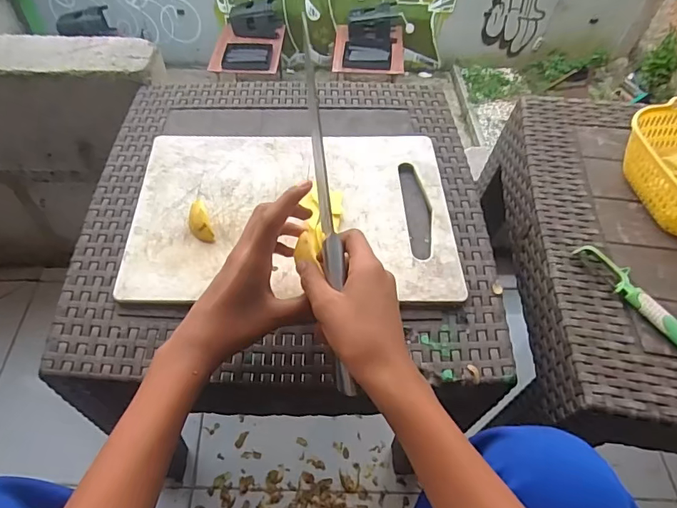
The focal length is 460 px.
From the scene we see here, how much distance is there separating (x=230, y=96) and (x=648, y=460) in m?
0.910

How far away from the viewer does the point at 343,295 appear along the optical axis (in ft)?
1.191

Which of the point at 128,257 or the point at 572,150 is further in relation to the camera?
the point at 572,150

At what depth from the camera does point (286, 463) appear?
78.5 cm

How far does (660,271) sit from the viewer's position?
1.695 ft

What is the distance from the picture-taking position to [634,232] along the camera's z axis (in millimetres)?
545

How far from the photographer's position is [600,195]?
1.894 feet

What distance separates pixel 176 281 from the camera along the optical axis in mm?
446

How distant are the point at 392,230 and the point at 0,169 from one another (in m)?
0.704

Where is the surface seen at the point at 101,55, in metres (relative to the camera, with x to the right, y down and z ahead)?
(-0.348, -0.292, 0.652)

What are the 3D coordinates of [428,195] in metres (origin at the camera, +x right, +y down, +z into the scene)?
(0.102, -0.067, 0.540)

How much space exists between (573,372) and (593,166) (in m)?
0.282

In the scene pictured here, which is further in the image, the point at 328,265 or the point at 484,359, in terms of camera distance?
the point at 484,359

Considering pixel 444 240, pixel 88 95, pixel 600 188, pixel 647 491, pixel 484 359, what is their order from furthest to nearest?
pixel 647 491 → pixel 88 95 → pixel 600 188 → pixel 444 240 → pixel 484 359

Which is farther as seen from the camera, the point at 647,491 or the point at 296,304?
the point at 647,491

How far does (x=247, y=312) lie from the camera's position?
1.178 ft

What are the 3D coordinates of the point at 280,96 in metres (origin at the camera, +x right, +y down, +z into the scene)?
(-0.082, -0.222, 0.647)

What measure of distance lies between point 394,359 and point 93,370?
0.270 m

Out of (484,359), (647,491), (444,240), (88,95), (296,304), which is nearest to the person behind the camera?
(296,304)

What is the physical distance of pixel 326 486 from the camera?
2.523 ft

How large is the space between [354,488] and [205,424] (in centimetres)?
27.9

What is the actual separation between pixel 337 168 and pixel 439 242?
148 millimetres

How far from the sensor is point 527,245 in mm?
565
